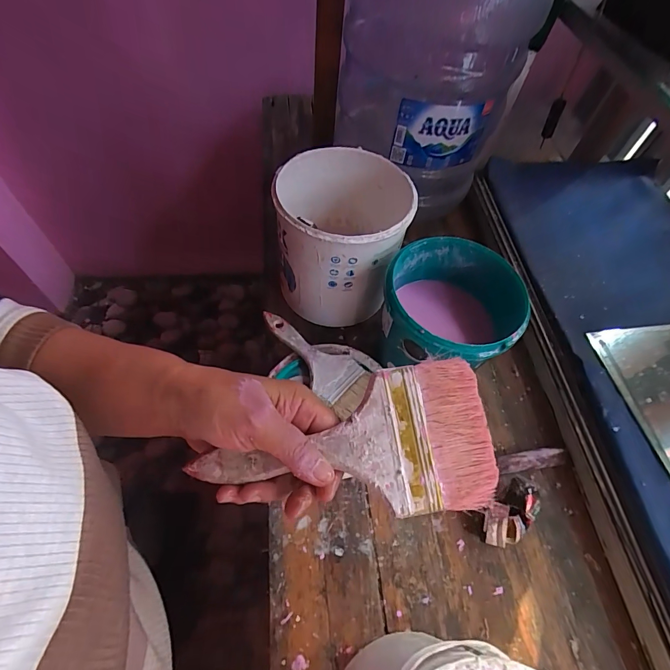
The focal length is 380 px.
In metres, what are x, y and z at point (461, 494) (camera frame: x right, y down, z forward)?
(0.082, 0.103, 0.247)

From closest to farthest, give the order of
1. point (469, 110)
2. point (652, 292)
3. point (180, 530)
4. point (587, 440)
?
point (587, 440), point (469, 110), point (652, 292), point (180, 530)

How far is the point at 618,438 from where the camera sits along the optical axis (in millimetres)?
456

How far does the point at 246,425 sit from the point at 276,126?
2.553 feet

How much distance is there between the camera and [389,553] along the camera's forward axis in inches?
16.98

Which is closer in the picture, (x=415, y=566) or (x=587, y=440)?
(x=415, y=566)

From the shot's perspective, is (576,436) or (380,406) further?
(576,436)

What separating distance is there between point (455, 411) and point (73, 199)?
1.584 meters

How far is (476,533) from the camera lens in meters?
0.446

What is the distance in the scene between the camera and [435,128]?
54.0 cm

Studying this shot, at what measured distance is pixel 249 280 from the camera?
1345 millimetres

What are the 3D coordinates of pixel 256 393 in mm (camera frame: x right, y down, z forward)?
(-49, 37, 239)

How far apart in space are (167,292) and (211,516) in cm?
79.9

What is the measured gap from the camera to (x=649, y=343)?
55.9 cm

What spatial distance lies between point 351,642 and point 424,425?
0.938 ft

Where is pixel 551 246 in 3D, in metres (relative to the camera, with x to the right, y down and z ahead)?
(0.385, -0.158, 0.676)

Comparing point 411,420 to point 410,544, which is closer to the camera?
point 411,420

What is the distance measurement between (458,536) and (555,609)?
11.8 centimetres

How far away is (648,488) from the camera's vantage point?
1.399 feet

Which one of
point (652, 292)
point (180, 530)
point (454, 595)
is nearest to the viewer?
point (454, 595)

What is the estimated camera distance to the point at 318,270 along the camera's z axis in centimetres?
48.5

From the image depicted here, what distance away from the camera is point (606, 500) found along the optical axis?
0.441m
